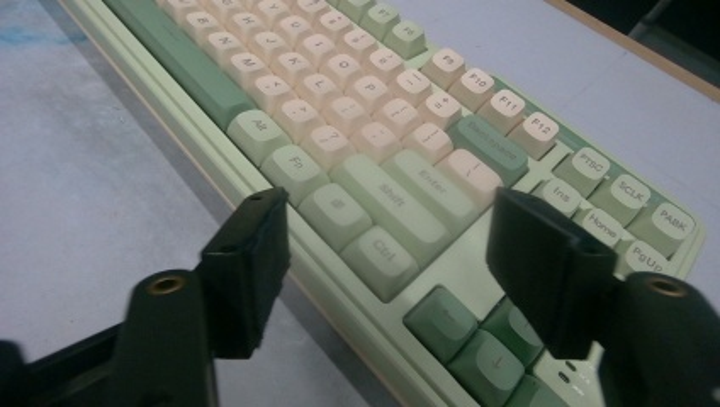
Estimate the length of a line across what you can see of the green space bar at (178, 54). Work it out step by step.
True size ≈ 1.7 cm
Edge pixels: (165, 69), (191, 42)
Apparent size = √((191 − 165)² + (69 − 42)²) = 37 px
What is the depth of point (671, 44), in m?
1.270
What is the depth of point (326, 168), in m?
0.145
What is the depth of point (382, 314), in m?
0.119
